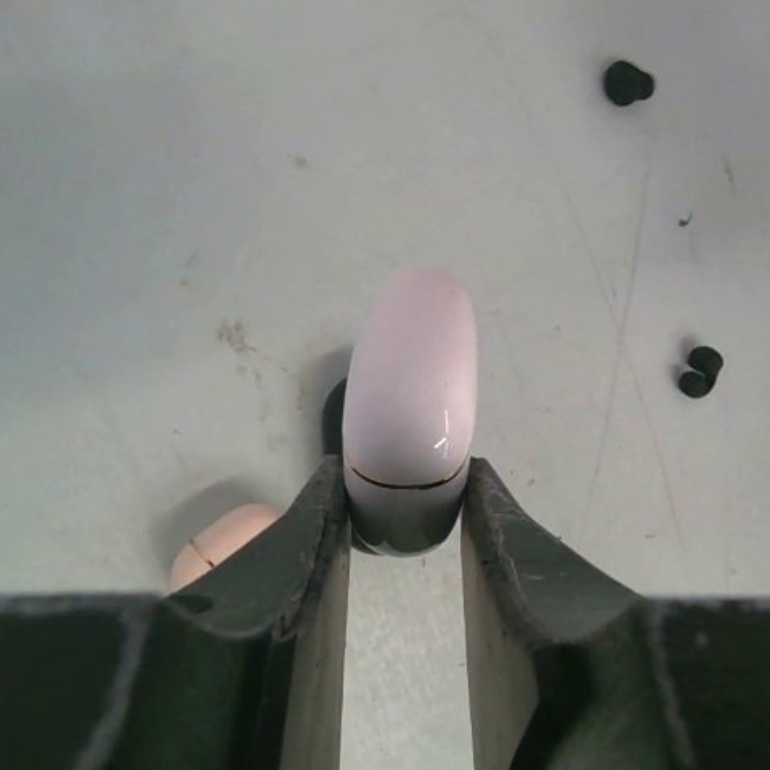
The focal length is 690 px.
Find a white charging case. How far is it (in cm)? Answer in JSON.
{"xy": [411, 372], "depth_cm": 12.0}
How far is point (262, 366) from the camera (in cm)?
24.8
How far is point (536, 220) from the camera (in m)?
0.308
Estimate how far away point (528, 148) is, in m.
0.308
